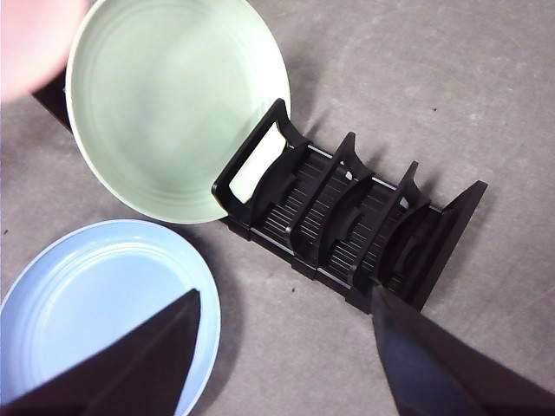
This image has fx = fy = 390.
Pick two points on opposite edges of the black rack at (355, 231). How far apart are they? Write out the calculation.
Real span ≈ 18.1 cm
Opposite edges: (240, 148), (447, 259)
Span in pixels = √((447 - 240)² + (259 - 148)²) = 235 px
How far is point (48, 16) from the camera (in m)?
0.357
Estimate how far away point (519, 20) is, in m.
0.447
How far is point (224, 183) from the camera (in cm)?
32.2
